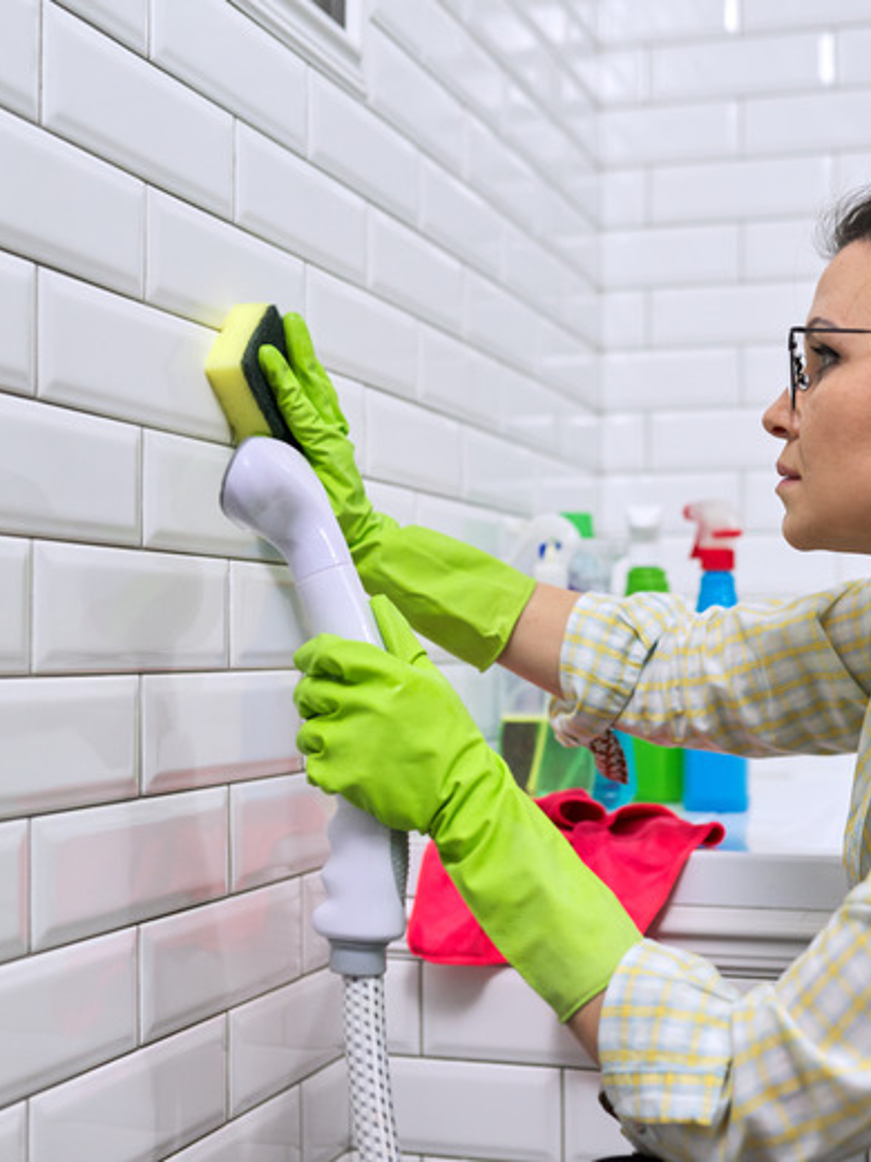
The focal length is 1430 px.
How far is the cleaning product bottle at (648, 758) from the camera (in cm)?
167.1
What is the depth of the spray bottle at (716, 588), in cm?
167.6
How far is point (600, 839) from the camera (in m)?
1.22
